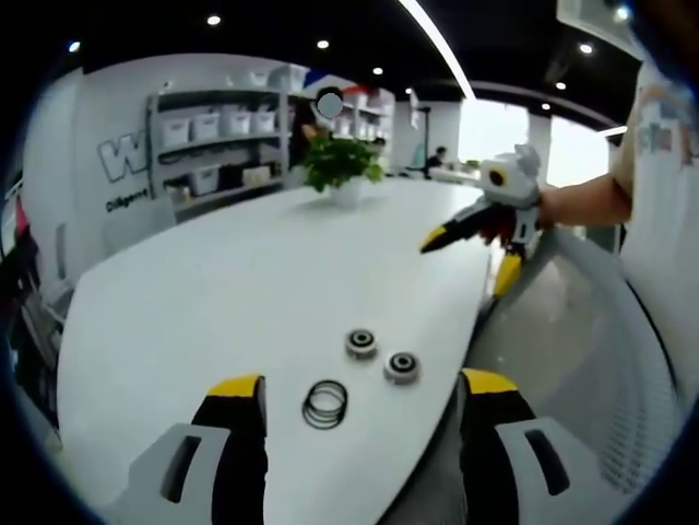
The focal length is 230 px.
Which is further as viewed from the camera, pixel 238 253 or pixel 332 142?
pixel 332 142

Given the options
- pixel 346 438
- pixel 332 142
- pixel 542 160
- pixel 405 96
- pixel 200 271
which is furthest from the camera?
pixel 405 96

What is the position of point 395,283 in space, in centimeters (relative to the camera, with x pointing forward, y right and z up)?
(43.0, 7.1, -2.7)

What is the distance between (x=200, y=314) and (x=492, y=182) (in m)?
0.494

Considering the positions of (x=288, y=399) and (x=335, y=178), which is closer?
(x=288, y=399)

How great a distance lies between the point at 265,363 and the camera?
26.3 cm

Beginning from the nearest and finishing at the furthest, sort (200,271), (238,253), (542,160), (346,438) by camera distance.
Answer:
1. (346,438)
2. (200,271)
3. (238,253)
4. (542,160)

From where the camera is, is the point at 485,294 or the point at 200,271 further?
the point at 200,271

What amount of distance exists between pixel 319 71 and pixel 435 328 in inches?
149.56

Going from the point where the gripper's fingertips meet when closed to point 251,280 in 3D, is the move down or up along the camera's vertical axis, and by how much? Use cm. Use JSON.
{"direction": "up", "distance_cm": 3.6}

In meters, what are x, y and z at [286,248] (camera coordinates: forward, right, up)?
(0.570, -0.181, 0.052)

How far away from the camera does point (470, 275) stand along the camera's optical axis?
455mm

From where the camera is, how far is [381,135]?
11.939 feet

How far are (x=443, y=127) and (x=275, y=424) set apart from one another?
17.144ft

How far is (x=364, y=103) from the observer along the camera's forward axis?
2.927 metres

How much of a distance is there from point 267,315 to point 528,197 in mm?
407

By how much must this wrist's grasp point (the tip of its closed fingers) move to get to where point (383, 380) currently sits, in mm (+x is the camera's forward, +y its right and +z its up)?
(133, 27, -70)

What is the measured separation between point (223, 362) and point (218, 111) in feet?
8.986

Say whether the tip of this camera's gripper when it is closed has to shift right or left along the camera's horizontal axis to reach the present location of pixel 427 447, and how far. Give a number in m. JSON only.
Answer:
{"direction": "right", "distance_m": 0.071}

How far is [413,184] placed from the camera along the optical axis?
1.554 m

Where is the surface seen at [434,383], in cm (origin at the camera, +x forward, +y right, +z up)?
(24.1, 9.0, -13.4)

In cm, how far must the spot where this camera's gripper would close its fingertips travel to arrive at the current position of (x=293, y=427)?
14.6

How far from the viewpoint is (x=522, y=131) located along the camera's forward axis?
3120mm

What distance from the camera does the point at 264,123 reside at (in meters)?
1.894

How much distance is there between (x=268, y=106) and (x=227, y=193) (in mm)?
1285

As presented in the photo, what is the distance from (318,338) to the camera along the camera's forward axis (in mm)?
308

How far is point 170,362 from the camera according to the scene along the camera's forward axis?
23.6cm
